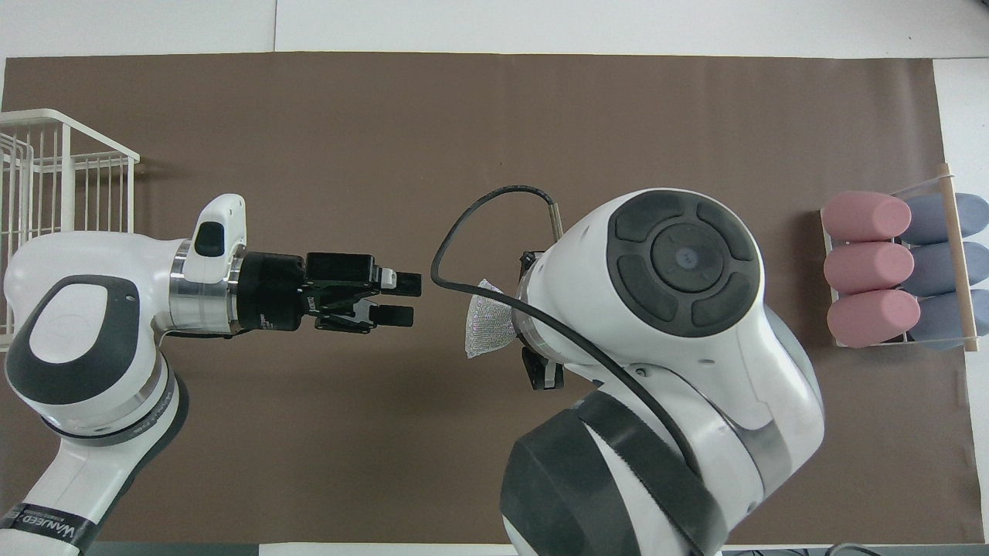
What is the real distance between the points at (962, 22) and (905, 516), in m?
0.829
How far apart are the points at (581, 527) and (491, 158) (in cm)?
72.0
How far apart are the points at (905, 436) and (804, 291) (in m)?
0.270
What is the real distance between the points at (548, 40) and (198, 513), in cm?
94.9
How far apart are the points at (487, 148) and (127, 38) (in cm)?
65.2
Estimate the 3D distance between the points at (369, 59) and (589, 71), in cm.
37.1
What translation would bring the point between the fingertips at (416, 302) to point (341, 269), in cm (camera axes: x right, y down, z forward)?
-5.3, -3.3, -7.8
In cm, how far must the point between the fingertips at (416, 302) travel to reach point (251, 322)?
15.4
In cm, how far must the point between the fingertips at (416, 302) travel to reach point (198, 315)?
19.6
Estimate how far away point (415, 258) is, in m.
0.862
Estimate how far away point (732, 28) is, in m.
0.908
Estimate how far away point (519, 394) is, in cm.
83.8
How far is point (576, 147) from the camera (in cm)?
88.3
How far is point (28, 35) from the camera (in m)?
0.917
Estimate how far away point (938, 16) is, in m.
0.912
